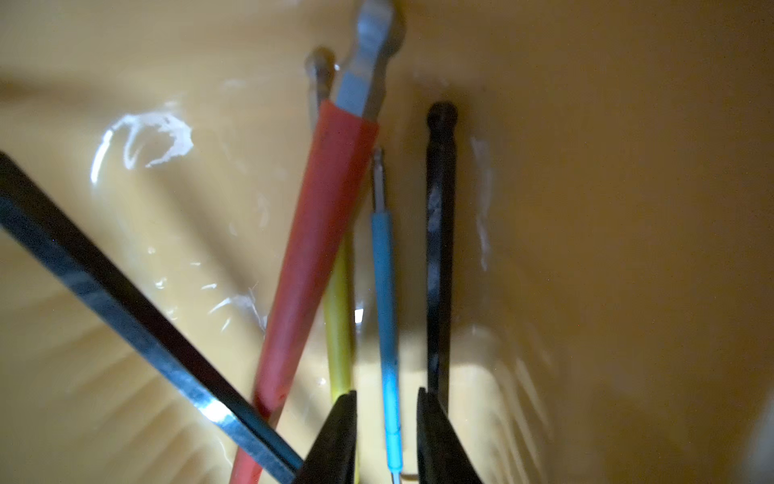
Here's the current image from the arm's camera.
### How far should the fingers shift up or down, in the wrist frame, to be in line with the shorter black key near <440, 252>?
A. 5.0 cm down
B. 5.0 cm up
B.

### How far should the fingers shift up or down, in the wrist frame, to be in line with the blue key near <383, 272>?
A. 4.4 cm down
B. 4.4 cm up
B.

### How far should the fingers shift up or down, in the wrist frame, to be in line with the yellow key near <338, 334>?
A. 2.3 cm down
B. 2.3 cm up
B.

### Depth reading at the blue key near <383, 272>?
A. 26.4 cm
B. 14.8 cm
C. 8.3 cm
C.

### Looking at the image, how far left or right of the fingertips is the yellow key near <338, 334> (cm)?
1.5 cm left.

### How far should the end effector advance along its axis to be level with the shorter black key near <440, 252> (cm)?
1.0 cm.

